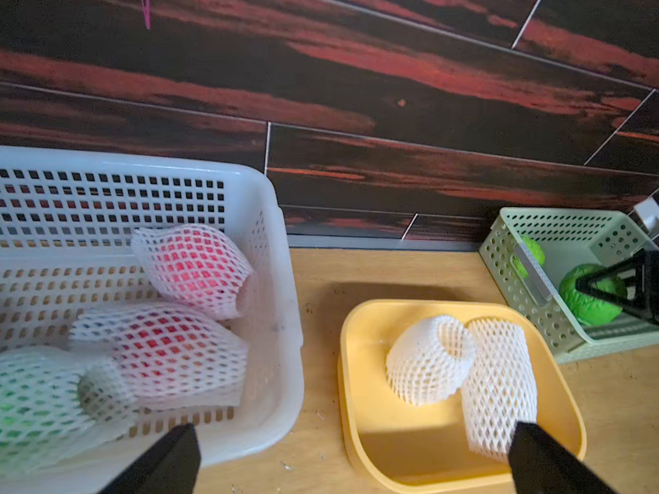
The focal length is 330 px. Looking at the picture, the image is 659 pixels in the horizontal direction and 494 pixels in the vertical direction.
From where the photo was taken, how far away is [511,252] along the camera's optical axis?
1.475 ft

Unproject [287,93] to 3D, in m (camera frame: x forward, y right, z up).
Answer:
(0.314, -0.038, 0.134)

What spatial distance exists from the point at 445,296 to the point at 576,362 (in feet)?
0.649

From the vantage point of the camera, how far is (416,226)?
496 mm

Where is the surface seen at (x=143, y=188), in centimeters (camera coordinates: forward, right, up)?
(33.7, -18.2, 5.4)

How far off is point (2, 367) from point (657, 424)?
0.679m

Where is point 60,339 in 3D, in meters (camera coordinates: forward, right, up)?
(0.311, -0.243, -0.079)

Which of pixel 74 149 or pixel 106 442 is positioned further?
pixel 74 149

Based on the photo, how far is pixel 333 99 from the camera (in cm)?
32.5

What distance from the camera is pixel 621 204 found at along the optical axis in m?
0.548

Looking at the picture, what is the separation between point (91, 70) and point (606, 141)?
58.7 centimetres

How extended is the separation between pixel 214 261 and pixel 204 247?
0.015 m

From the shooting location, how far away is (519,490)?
0.280ft

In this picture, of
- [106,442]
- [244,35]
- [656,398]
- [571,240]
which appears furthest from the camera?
[571,240]

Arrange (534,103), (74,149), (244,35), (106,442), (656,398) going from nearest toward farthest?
1. (106,442)
2. (244,35)
3. (74,149)
4. (534,103)
5. (656,398)

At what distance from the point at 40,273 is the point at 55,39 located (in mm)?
204

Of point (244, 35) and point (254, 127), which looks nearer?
point (244, 35)

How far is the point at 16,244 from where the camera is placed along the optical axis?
13.30 inches

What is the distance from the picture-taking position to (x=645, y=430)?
39.0 cm

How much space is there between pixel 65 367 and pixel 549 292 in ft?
1.544

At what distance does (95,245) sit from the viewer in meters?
0.359

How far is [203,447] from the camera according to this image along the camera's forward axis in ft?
0.649
